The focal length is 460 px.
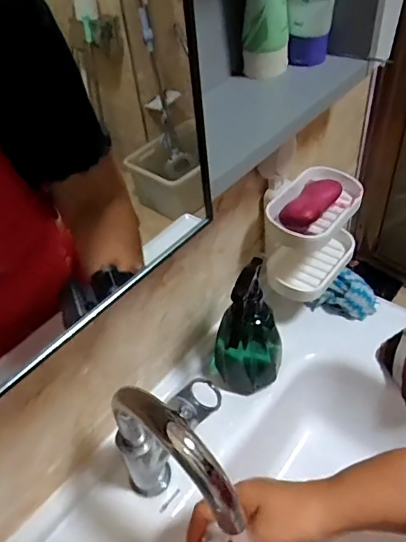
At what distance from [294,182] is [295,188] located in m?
0.010

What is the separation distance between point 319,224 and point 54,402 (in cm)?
35.6

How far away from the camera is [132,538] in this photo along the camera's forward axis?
1.630 ft

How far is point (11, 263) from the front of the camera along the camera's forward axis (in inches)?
21.75

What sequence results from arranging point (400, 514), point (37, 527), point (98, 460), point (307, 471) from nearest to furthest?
point (400, 514) < point (37, 527) < point (98, 460) < point (307, 471)

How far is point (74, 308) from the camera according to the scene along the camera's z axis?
544 mm

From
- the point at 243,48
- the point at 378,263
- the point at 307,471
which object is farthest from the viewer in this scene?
the point at 378,263

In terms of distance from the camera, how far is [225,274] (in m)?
0.613

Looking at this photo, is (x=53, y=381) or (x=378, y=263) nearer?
(x=53, y=381)

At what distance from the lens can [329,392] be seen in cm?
61.8

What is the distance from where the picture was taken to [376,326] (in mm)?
637

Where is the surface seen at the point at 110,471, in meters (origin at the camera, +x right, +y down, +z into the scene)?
(-0.110, 0.240, 0.548)

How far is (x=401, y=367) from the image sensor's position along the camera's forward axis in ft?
1.868

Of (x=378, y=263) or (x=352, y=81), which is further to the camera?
(x=378, y=263)

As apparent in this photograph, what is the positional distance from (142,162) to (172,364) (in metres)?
1.257

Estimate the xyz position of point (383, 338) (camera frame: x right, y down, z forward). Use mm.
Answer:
(242, 91, 625)

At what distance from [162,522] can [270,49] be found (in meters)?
0.490

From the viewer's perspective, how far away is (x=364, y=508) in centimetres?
37.3

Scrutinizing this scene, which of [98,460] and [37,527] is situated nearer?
[37,527]

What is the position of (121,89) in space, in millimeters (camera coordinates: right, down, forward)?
(-296, -654, 1684)

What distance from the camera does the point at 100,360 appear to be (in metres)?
0.477

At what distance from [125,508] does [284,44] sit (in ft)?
1.637

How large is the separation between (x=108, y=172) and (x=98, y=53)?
118.7cm
